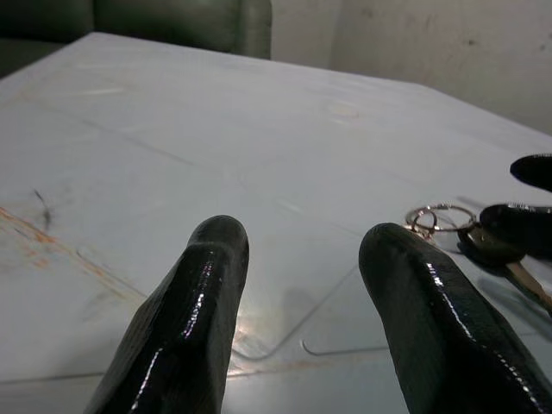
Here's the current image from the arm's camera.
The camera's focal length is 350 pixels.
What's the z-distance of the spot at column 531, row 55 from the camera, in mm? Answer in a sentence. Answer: The camera sees the spot at column 531, row 55 at a depth of 818 mm.
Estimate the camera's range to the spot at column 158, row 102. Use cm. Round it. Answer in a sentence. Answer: The distance between the lens and the spot at column 158, row 102 is 38 cm.
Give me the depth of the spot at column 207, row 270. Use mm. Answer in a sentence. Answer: The distance from the camera to the spot at column 207, row 270 is 70 mm.
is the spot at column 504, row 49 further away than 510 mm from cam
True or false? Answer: true
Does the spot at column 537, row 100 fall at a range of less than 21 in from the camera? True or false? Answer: false
